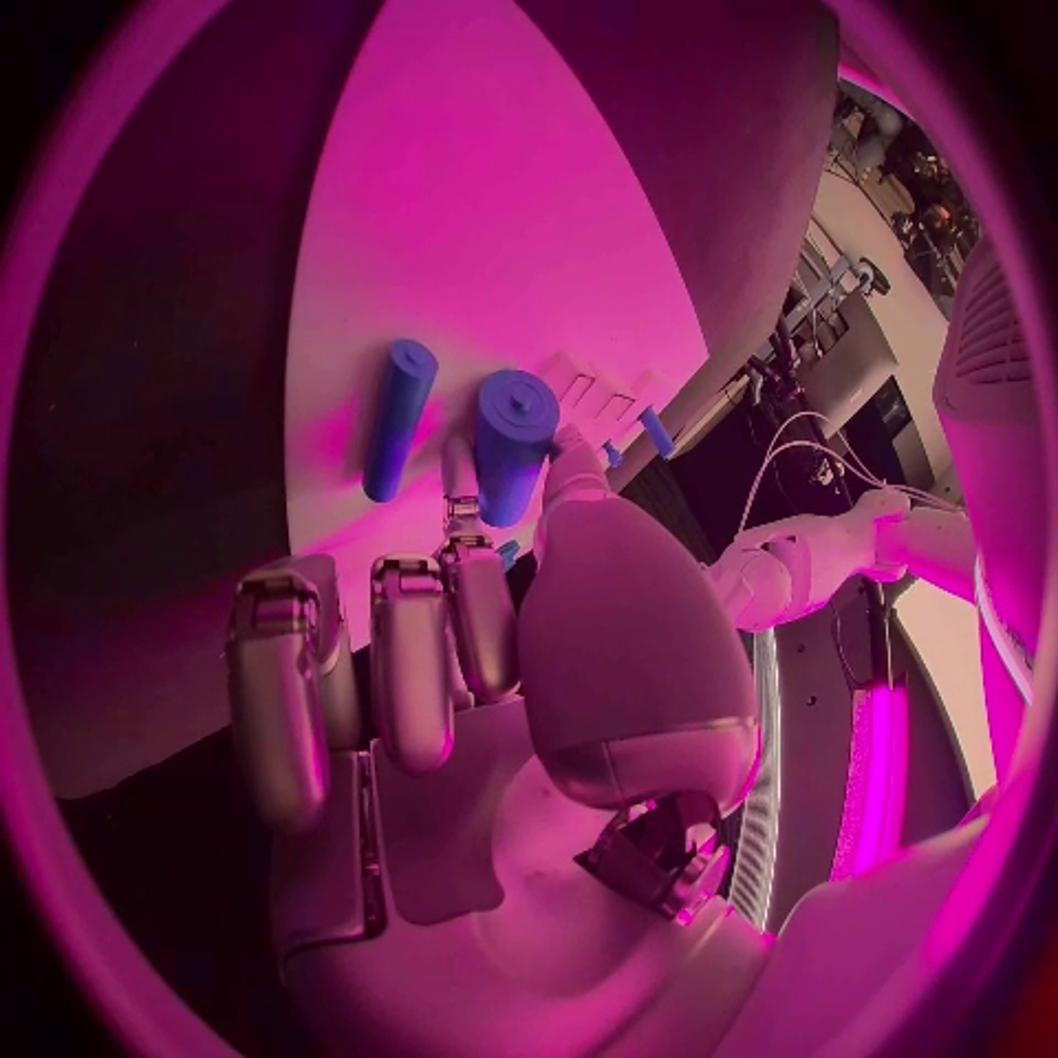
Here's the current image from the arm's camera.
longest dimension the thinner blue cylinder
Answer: I'd guess 0.049 m.
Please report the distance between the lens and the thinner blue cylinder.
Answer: Close to 0.080 m.
